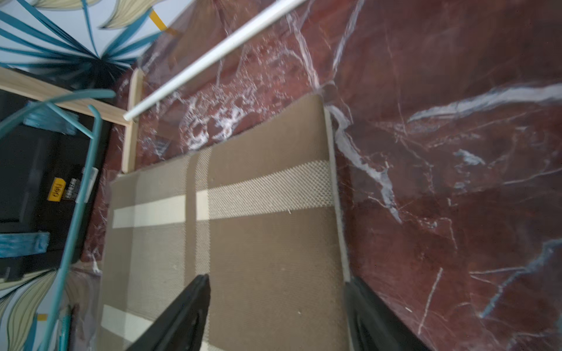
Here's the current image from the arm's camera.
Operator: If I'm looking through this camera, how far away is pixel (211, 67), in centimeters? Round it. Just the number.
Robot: 31
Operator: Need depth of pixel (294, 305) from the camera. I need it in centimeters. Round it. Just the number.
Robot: 15
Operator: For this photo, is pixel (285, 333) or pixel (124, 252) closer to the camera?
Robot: pixel (285, 333)
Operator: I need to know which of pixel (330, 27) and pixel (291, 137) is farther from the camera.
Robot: pixel (330, 27)
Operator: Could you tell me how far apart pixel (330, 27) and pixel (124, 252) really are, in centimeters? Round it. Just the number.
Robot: 42
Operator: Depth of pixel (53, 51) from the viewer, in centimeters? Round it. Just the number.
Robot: 46
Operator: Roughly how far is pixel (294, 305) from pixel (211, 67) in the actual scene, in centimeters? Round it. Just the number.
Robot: 32
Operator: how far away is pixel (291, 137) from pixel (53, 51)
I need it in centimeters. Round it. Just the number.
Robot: 65
